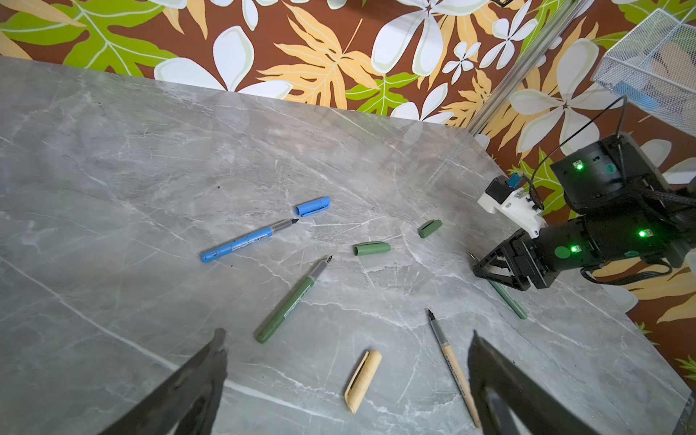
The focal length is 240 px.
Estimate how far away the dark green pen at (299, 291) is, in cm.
26.2
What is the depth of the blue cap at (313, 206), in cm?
37.0
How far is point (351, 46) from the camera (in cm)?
48.1
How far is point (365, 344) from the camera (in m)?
0.28
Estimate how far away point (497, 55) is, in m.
0.63
